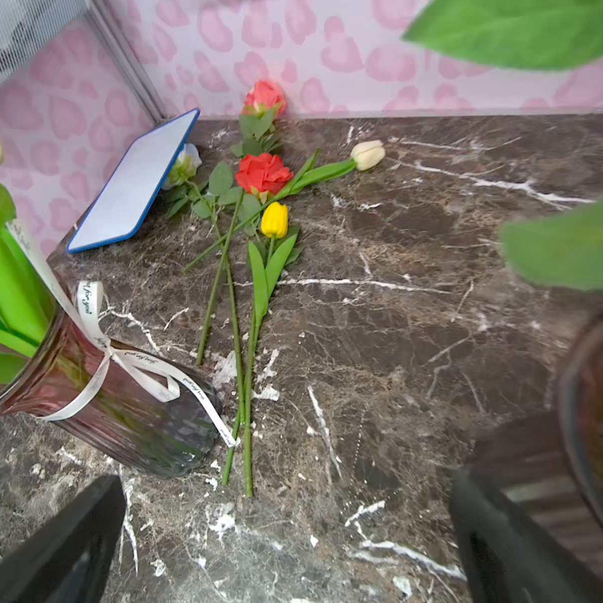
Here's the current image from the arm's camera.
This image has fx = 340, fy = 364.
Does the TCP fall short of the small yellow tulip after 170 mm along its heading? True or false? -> True.
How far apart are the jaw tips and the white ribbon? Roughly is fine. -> Something like 162 mm.
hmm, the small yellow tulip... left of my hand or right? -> Left, that's it.
